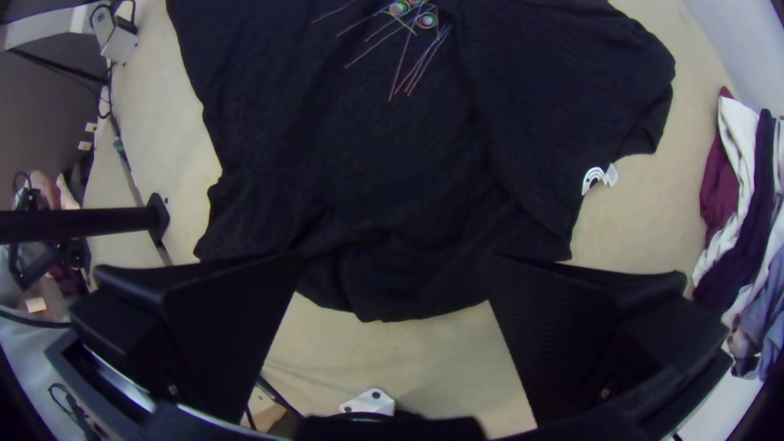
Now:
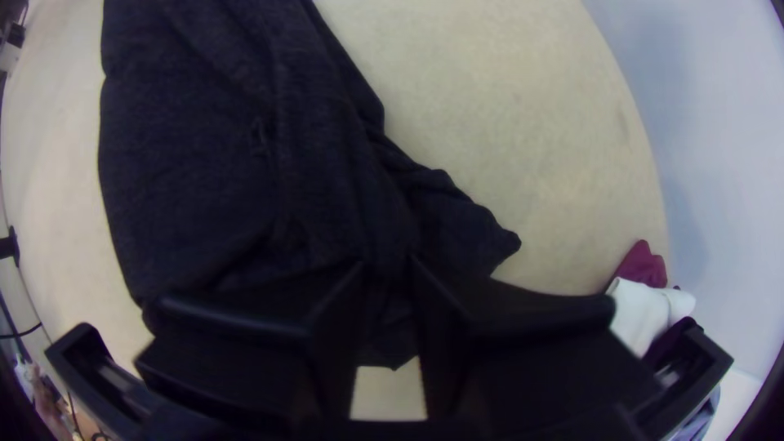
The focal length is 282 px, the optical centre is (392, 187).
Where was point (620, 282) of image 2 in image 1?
[723, 100]
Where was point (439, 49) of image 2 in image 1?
out of view
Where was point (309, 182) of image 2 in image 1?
[598, 25]
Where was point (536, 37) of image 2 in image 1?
out of view
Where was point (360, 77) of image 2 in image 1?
out of view
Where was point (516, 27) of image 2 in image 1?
out of view
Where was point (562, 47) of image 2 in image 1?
out of view
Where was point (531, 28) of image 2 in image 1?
out of view
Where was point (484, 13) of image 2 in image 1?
out of view
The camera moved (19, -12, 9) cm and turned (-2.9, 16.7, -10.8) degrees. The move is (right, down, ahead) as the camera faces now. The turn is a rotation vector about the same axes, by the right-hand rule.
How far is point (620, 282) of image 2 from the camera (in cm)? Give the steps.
Match in image 1: (723, 100)
Lens distortion: too large to triangulate
Depth ≈ 15.7 cm
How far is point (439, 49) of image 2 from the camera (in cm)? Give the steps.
Match in image 1: out of view, so can't triangulate
Depth ≈ 15.6 cm
